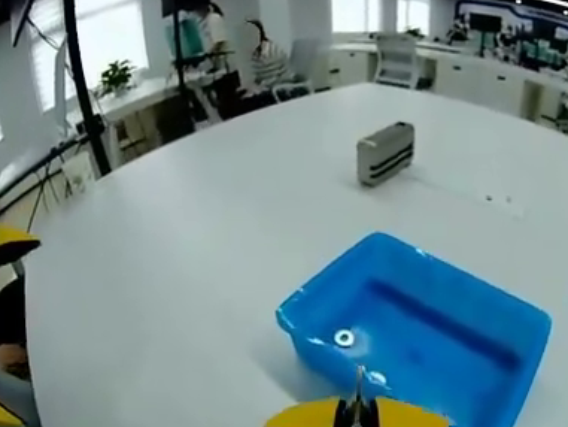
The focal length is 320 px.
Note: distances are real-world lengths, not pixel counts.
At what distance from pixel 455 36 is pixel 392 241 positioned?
6.096 m

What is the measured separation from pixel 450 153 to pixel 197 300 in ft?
1.574

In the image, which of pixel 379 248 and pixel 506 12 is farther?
pixel 506 12

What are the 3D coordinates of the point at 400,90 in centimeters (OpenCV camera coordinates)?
(37.2, -42.7, 96.1)

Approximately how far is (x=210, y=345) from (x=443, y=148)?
51.1 cm

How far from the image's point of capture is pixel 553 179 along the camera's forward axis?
40.2 cm

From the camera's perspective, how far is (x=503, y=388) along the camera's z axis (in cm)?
16.3

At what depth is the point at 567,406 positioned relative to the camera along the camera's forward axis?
0.429 feet

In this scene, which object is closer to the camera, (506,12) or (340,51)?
(340,51)

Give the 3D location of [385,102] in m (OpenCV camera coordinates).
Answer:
(0.273, -0.322, 0.825)

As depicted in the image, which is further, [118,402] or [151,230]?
[151,230]

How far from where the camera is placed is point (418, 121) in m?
0.666

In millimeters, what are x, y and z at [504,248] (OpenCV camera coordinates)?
(244, 36, 288)

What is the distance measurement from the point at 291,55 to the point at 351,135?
77.95 inches

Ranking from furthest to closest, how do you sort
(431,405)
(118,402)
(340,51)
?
(340,51) > (118,402) > (431,405)

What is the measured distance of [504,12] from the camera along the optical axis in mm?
4109

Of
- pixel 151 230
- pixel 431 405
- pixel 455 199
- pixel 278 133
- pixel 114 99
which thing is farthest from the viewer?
pixel 114 99

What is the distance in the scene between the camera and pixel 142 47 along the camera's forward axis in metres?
3.596

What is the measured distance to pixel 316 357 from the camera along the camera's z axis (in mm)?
197

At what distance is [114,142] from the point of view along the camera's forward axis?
1.846 metres

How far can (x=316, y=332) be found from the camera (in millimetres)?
238

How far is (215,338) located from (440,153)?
47.7cm

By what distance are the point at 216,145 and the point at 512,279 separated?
59.8 cm
